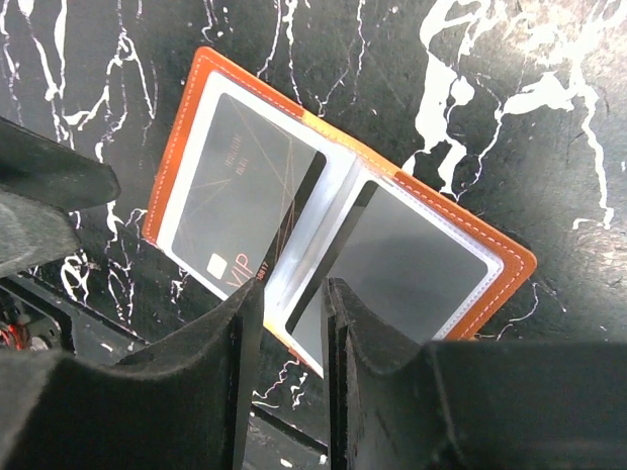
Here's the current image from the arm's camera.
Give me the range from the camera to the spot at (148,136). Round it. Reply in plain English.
From the lens, the spot at (148,136) is about 20 cm away.
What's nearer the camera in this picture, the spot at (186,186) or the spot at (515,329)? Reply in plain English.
For the spot at (186,186) versus the spot at (515,329), closer to the camera is the spot at (515,329).
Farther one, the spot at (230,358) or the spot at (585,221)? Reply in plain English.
Comparing how far the spot at (230,358) and the spot at (585,221) are from the camera, the farther is the spot at (585,221).
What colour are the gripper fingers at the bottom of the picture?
The gripper fingers are black.
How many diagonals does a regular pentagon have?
A regular pentagon has five diagonals.
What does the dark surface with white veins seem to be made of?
It looks like black marble or a marble-patterned material.
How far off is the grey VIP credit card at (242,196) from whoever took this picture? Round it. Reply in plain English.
From the viewpoint of this photo, the grey VIP credit card at (242,196) is 17 cm away.
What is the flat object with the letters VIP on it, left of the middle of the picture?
A grey bank-style card
